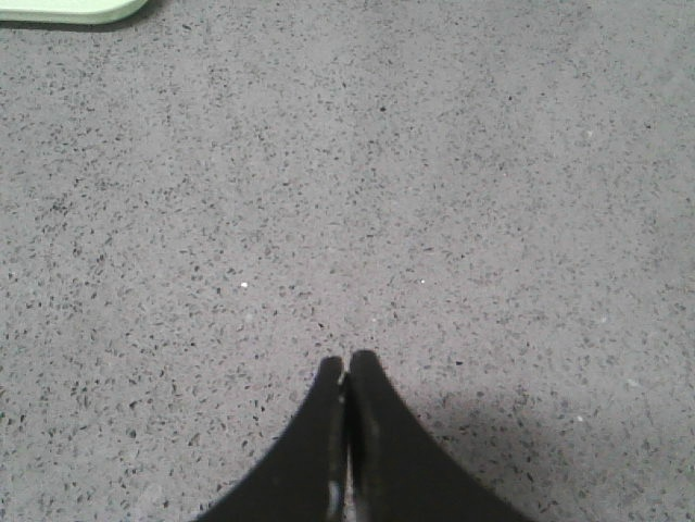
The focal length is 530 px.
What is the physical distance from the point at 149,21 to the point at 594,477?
1.047 feet

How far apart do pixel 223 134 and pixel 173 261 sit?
75 millimetres

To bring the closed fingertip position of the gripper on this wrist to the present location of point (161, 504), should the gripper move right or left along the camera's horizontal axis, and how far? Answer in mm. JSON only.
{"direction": "left", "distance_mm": 67}

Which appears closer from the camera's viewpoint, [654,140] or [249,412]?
[249,412]

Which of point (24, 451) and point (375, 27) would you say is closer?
point (24, 451)

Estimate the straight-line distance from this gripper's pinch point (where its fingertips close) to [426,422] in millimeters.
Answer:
104

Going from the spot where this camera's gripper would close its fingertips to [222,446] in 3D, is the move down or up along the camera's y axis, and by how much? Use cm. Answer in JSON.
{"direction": "down", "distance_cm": 4.2}

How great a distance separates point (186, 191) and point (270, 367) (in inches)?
3.77

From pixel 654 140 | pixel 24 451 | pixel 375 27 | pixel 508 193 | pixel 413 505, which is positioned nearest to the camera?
pixel 413 505

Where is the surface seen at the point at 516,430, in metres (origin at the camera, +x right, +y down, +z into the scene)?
(0.067, 0.071, 0.211)

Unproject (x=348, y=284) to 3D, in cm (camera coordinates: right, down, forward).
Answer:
(0.2, 1.6, 23.6)

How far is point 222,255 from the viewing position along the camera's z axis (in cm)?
23.9

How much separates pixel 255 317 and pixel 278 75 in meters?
0.14

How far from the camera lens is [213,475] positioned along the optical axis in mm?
195

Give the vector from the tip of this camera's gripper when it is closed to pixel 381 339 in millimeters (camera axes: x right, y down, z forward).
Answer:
(13, 7, 109)

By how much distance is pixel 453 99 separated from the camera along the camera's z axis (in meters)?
0.30

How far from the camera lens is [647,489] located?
20.3cm

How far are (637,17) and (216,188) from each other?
0.29 metres

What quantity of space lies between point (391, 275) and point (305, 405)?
0.499 feet

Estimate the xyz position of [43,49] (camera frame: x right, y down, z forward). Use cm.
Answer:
(-16.4, -10.8, 29.4)

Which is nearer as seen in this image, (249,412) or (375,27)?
(249,412)

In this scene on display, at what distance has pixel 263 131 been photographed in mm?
277

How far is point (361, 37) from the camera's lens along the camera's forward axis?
0.32m

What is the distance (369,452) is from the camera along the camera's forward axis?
0.08 meters

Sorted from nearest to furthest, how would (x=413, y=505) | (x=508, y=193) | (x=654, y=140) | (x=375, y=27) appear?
1. (x=413, y=505)
2. (x=508, y=193)
3. (x=654, y=140)
4. (x=375, y=27)

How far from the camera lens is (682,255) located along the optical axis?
25.7cm

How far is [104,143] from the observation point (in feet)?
0.87
